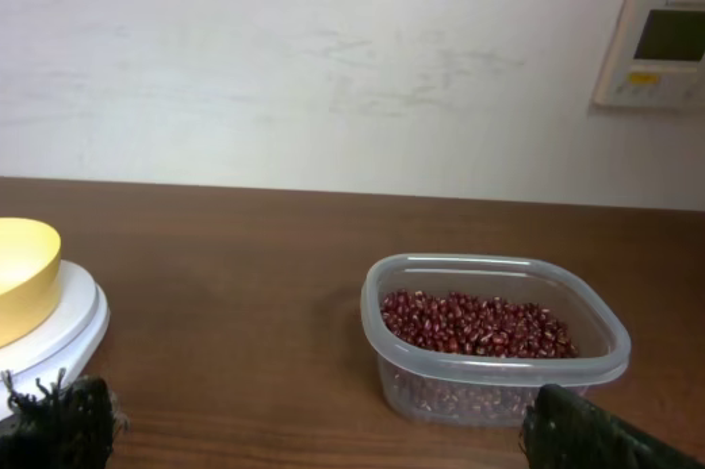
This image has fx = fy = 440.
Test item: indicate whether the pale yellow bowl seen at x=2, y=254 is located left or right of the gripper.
To center on the pale yellow bowl seen at x=2, y=254, the arm must translate left.
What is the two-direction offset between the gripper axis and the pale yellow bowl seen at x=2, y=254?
The sideways and vertical offset from the gripper's axis to the pale yellow bowl seen at x=2, y=254 is 10 inches to the left and 3 inches down.
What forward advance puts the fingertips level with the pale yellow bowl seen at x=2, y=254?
In the gripper's forward direction, the gap from the tips to the pale yellow bowl seen at x=2, y=254 measures 9 inches.
